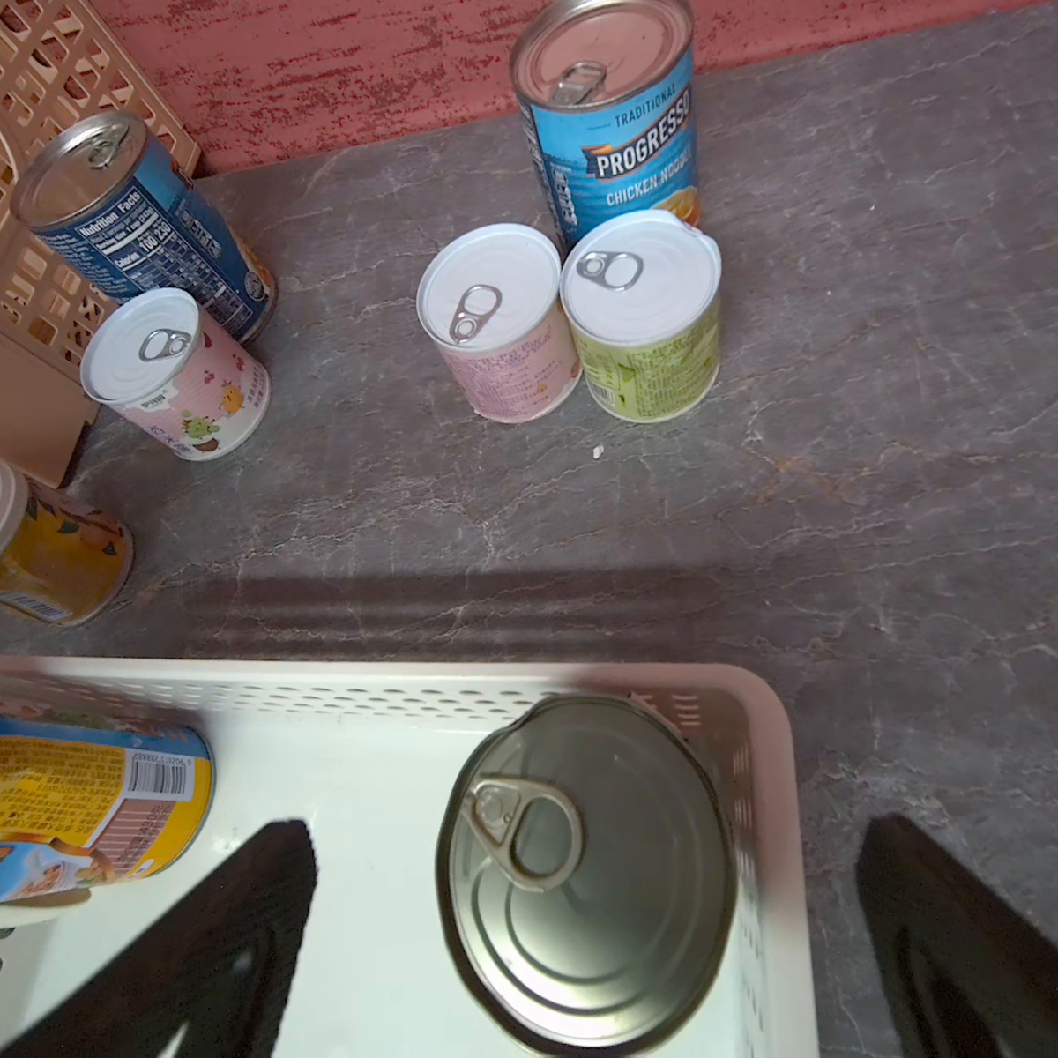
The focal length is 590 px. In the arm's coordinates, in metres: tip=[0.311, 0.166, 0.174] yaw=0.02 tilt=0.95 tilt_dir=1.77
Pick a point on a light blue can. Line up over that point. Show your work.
Light blue can: at (611, 137)
Spot straight below the gripper: (633, 850)
Gap right in the image: about -0.002 m
Gap up in the image: about 0.266 m
Image right, in the arm's axes = (cos(yaw), sin(yaw)) = (cos(0.02), sin(0.02)) = (1.000, 0.020)
Image up, in the arm's axes = (-sin(yaw), cos(yaw)) = (-0.020, 1.000)
Move = gap right * image right + gap up * image up = -0.002 * (1.000, 0.020) + 0.266 * (-0.020, 1.000) = (-0.007, 0.266) m
New position = tip + move = (0.311, 0.166) + (-0.007, 0.266) = (0.304, 0.432) m
Length of the move = sqrt((-0.007)^2 + 0.266^2) = 0.266 m
Lined up already (within 0.02 m)? 0.266 >= 0.02, so no
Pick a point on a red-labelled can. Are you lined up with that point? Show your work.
Red-labelled can: at (587, 878)
Spot straight below the gripper: (633, 850)
Gap right in the image: about -0.011 m
Gap up in the image: about -0.006 m
Image right, in the arm's axes = (cos(yaw), sin(yaw)) = (cos(0.02), sin(0.02)) = (1.000, 0.020)
Image up, in the arm's axes = (-sin(yaw), cos(yaw)) = (-0.020, 1.000)
Move = gap right * image right + gap up * image up = -0.011 * (1.000, 0.020) + (-0.006) * (-0.020, 1.000) = (-0.011, -0.006) m
New position = tip + move = (0.311, 0.166) + (-0.011, -0.006) = (0.300, 0.160) m
Length of the move = sqrt((-0.011)^2 + (-0.006)^2) = 0.013 m
Lined up (within 0.02 m)? 0.013 < 0.02, so yes
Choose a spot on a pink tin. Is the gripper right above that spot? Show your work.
Pink tin: at (499, 321)
Spot straight below the gripper: (633, 850)
Gap right in the image: about -0.065 m
Gap up in the image: about 0.211 m
Image right, in the arm's axes = (cos(yaw), sin(yaw)) = (cos(0.02), sin(0.02)) = (1.000, 0.020)
Image up, in the arm's axes = (-sin(yaw), cos(yaw)) = (-0.020, 1.000)
Move = gap right * image right + gap up * image up = -0.065 * (1.000, 0.020) + 0.211 * (-0.020, 1.000) = (-0.069, 0.210) m
New position = tip + move = (0.311, 0.166) + (-0.069, 0.210) = (0.242, 0.376) m
Length of the move = sqrt((-0.069)^2 + 0.210^2) = 0.221 m
Lined up (within 0.02 m)? 0.221 >= 0.02, so no
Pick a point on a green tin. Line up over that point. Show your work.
Green tin: at (644, 317)
Spot straight below the gripper: (633, 850)
Gap right in the image: about 0.005 m
Gap up in the image: about 0.199 m
Image right, in the arm's axes = (cos(yaw), sin(yaw)) = (cos(0.02), sin(0.02)) = (1.000, 0.020)
Image up, in the arm's axes = (-sin(yaw), cos(yaw)) = (-0.020, 1.000)
Move = gap right * image right + gap up * image up = 0.005 * (1.000, 0.020) + 0.199 * (-0.020, 1.000) = (0.001, 0.199) m
New position = tip + move = (0.311, 0.166) + (0.001, 0.199) = (0.312, 0.365) m
Length of the move = sqrt(0.001^2 + 0.199^2) = 0.199 m
Lined up already (within 0.02 m)? 0.199 >= 0.02, so no
